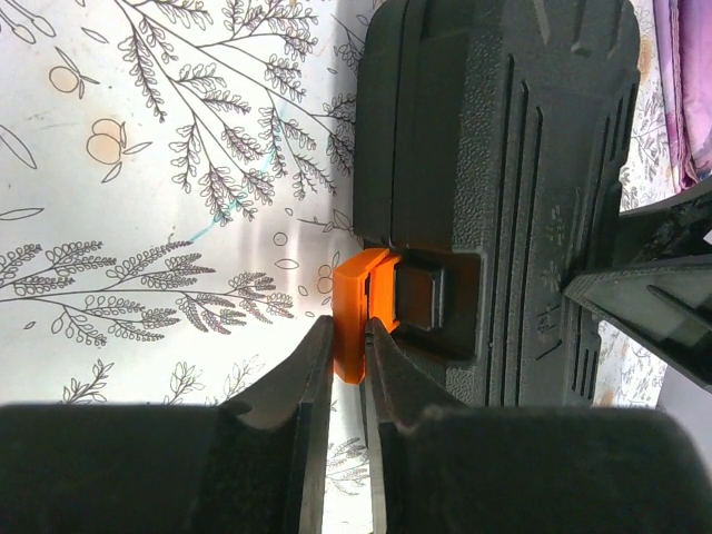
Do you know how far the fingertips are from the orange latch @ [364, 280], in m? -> 0.019 m, roughly.
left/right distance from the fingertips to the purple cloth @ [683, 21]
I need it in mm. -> Approximately 285 mm right.
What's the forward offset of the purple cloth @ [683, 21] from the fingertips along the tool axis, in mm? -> Looks like 321 mm.
